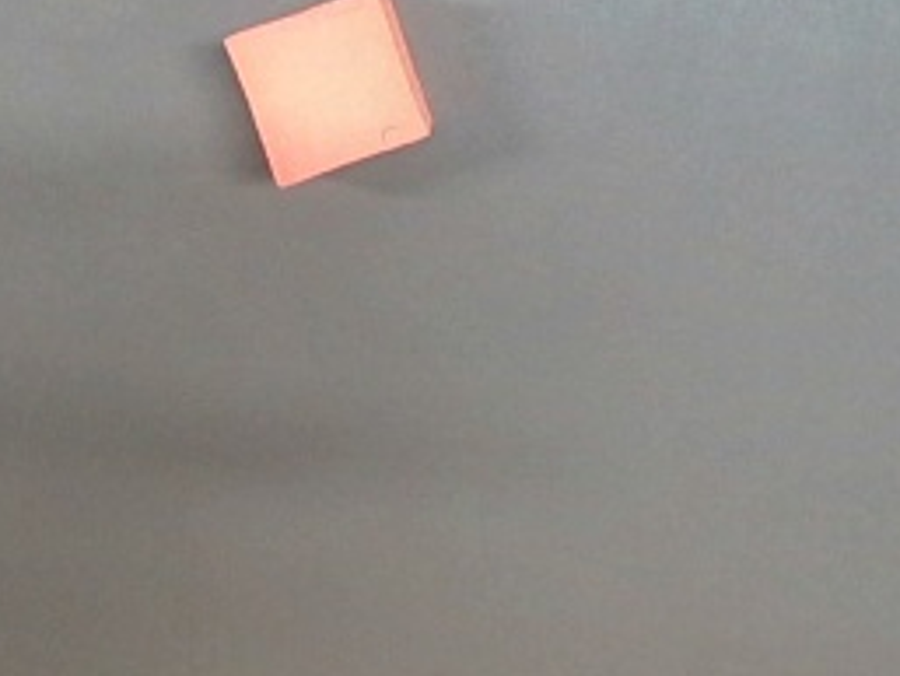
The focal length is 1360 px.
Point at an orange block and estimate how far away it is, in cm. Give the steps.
Location: (327, 85)
Edges: (251, 114), (413, 56)
Size in pixels = √((413 - 251)² + (114 - 56)²) = 172 px
Real size ≈ 6.6 cm
Distance from the camera = focal length · real size / size in pixels = 1360 · 6.6 / 172 = 52.2 cm
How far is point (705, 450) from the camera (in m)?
0.613
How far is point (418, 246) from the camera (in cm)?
59.1
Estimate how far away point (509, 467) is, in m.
0.622
